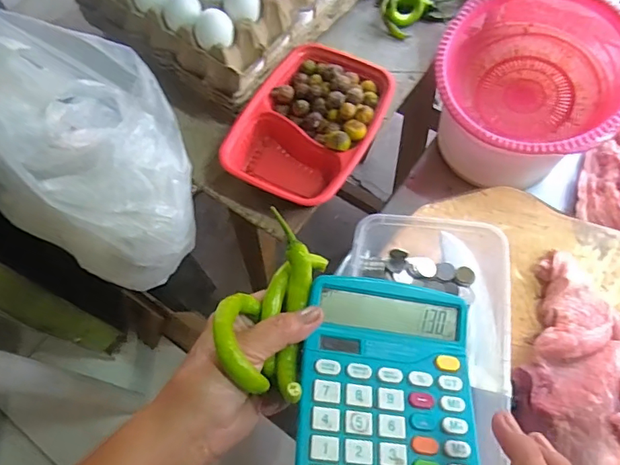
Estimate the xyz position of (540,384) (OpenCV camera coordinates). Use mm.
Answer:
(230, 152, 483)

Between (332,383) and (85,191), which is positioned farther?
(85,191)

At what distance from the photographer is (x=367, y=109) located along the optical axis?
568 millimetres

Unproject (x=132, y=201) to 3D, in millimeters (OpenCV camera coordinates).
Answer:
(-178, -31, 484)

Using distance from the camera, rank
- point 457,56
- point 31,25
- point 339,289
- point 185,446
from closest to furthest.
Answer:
point 185,446, point 339,289, point 31,25, point 457,56

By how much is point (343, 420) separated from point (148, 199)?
307 millimetres

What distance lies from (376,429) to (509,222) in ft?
1.248

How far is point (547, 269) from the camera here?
557 millimetres

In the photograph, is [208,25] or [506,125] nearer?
[208,25]

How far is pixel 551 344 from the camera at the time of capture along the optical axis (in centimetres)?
49.9

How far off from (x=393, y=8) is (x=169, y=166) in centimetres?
37.9

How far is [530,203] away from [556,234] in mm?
49

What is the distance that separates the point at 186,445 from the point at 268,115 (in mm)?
398

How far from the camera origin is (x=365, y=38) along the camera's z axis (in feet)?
2.207

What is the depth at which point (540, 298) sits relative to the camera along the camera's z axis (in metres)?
0.557

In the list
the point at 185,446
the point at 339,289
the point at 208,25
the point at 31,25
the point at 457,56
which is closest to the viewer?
the point at 185,446

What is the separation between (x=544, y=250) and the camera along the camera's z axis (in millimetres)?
581

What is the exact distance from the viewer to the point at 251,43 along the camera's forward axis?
0.544 metres

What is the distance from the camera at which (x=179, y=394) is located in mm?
292

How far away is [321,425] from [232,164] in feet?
1.100

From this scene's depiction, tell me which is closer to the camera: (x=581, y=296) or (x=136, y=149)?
(x=136, y=149)

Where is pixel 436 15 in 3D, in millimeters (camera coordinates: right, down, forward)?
(177, -303, 675)

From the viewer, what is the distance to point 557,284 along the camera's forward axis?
1.787 ft
